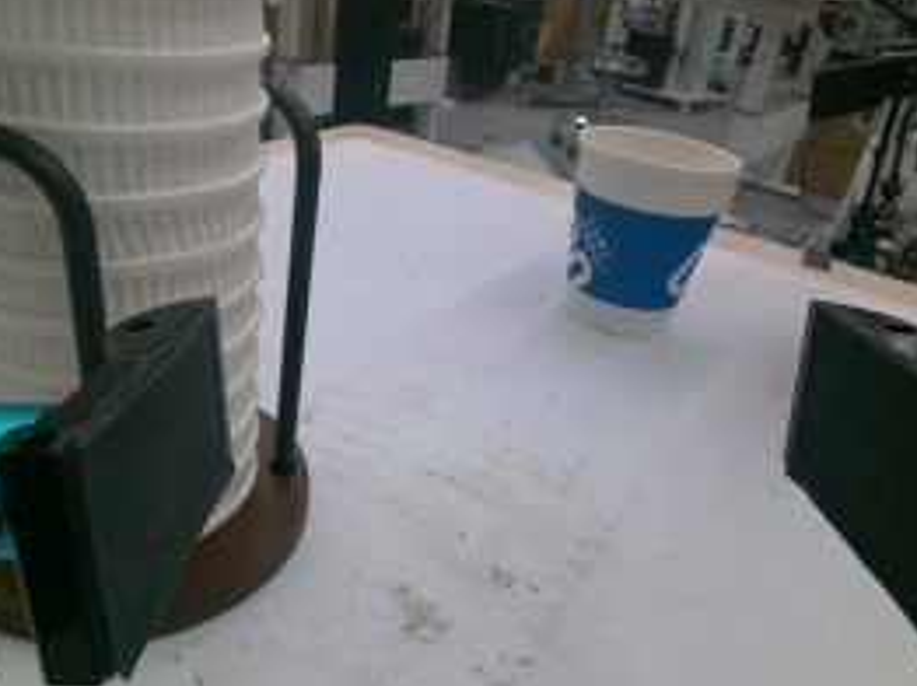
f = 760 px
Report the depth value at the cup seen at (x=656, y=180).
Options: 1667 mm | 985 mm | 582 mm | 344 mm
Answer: 344 mm
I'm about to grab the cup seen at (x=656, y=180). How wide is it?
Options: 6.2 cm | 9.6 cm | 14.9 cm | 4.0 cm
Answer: 6.2 cm
